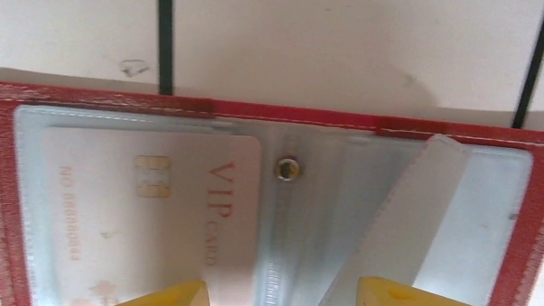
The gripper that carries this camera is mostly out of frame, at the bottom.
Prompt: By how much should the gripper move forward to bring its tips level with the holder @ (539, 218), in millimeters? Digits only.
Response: 18

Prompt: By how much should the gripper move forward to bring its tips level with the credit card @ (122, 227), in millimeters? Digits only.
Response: 10

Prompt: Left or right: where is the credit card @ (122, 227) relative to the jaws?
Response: left

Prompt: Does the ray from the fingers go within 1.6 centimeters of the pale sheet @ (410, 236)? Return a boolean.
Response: False

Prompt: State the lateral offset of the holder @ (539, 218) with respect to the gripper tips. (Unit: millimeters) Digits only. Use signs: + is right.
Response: 75

